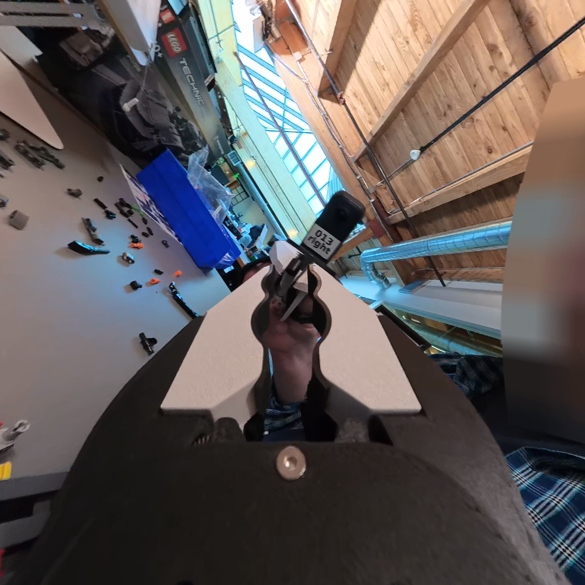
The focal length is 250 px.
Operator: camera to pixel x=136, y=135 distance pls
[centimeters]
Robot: 59.8 centimeters
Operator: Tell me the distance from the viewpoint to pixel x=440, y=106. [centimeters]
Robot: 270.1 centimeters
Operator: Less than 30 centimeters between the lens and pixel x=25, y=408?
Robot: Yes
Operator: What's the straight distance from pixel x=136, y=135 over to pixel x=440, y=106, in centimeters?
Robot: 335.1 centimeters
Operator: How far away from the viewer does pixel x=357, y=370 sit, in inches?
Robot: 2.9 inches
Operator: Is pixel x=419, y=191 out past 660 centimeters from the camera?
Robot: No
